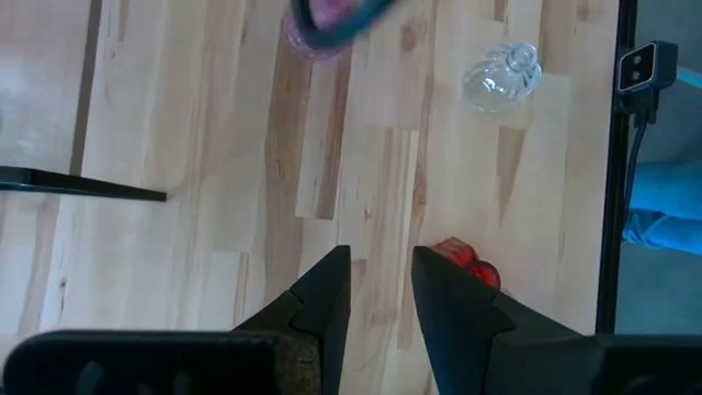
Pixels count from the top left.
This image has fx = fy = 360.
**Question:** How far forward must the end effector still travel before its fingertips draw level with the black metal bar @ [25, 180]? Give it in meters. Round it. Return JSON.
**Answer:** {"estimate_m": 0.12}

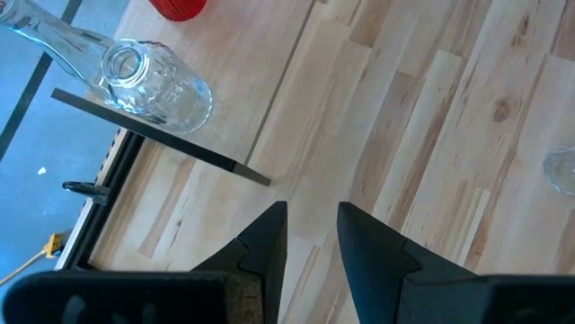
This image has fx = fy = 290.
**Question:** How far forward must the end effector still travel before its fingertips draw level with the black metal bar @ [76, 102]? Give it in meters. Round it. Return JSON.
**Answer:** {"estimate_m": 0.18}

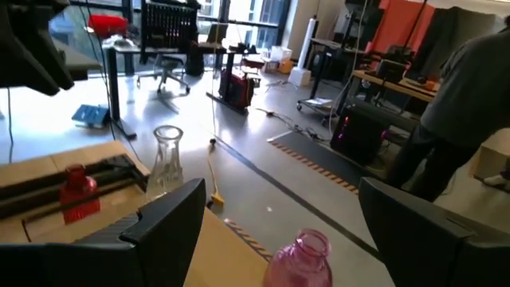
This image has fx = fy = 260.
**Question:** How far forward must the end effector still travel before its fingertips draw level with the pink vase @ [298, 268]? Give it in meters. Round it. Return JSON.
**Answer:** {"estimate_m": 0.07}

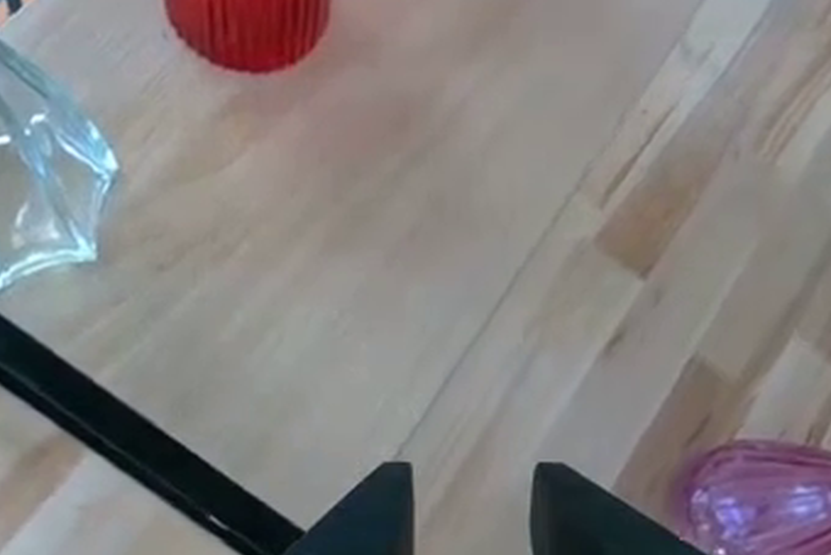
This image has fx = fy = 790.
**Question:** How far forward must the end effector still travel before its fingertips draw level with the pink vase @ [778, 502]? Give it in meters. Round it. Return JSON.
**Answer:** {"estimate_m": 0.22}

